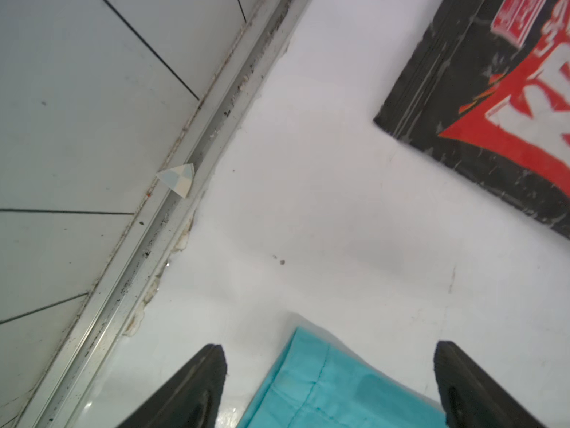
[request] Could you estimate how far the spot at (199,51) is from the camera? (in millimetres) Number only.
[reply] 148
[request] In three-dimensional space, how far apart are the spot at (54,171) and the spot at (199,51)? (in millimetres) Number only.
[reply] 91
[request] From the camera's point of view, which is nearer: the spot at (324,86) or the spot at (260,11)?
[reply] spot at (324,86)
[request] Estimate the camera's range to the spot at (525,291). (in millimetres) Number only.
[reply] 105
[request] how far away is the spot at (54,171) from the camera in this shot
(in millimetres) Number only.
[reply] 118
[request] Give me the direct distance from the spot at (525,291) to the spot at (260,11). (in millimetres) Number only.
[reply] 217
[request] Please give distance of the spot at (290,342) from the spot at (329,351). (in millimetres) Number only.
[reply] 19
